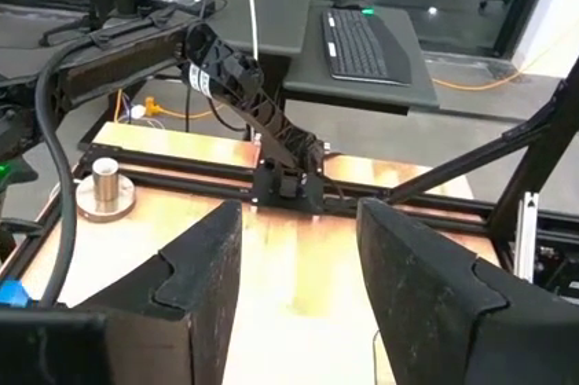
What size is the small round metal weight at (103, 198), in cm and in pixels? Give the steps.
Real size ≈ 8.7 cm
Edges: (89, 219), (119, 175)
Size in pixels = √((119 - 89)² + (219 - 175)²) = 53 px
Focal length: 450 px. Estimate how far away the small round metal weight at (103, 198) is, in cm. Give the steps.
Depth = focal length × real size / size in pixels = 450 × 8.7 / 53 = 73.9 cm
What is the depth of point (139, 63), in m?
0.368
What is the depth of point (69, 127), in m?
2.432
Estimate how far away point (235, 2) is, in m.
1.188
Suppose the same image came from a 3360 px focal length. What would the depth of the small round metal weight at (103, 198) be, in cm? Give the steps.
Depth = focal length × real size / size in pixels = 3360 × 8.7 / 53 = 551.5 cm
